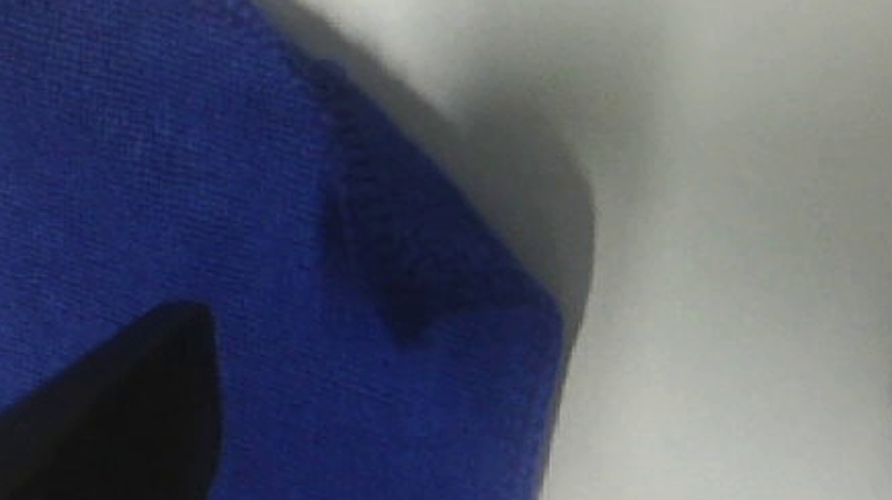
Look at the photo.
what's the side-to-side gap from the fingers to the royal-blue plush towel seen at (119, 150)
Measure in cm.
It's 6.2 cm to the left.
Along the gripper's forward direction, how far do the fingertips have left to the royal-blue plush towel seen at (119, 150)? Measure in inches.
1.4 in from the fingertips.
